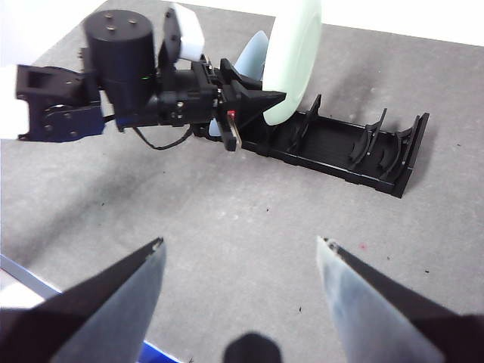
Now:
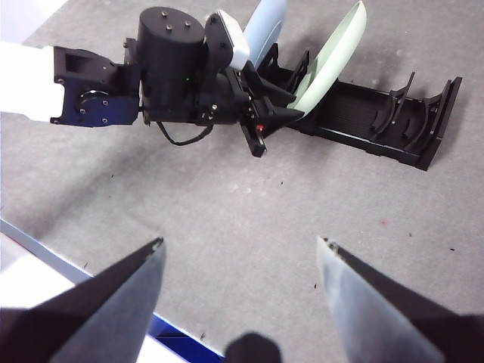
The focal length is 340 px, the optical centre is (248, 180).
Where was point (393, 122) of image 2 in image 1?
[368, 153]
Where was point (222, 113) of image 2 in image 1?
moved
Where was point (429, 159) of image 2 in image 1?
[402, 188]
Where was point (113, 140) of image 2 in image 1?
[104, 170]
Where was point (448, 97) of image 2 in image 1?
[418, 131]
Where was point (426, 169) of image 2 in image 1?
[400, 197]
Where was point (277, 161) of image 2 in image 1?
[262, 189]
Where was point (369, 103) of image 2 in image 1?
[347, 136]
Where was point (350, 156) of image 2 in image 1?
[331, 184]
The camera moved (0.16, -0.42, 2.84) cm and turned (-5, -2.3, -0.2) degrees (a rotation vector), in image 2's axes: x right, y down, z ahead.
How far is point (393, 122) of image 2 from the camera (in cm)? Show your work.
Match in image 1: (368, 153)
Lens distortion: small
With the camera's turn undone = (368, 153) rotated by (5, 2.3, 0.2) degrees = (385, 123)
Parallax in x = 385 − 393 = -8 px, too small to triangulate
Depth by eye ≈ 48.1 cm
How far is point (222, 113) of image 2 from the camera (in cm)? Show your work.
Match in image 1: it moved, so can't triangulate
Depth by eye ≈ 38.8 cm
